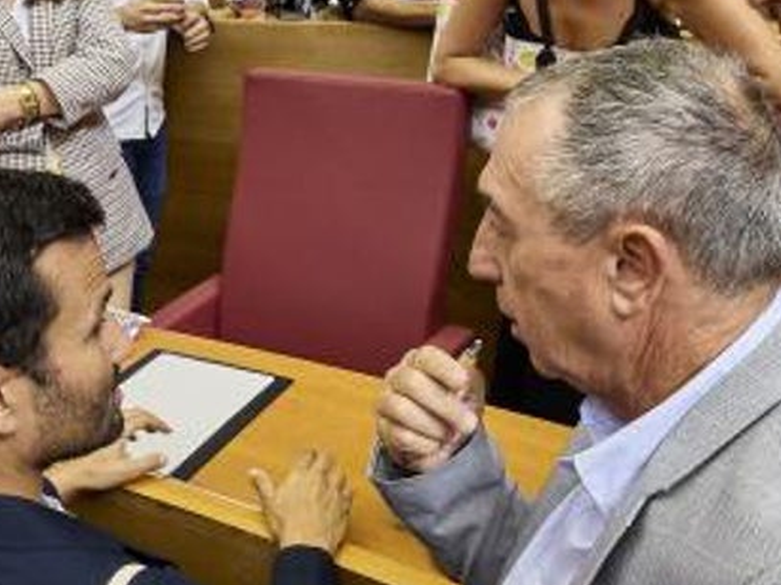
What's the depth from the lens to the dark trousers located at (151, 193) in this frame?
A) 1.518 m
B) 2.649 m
B
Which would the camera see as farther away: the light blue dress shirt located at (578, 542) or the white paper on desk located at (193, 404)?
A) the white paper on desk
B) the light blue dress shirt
A
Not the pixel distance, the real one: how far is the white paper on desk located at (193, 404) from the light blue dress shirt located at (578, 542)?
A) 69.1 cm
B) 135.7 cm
A
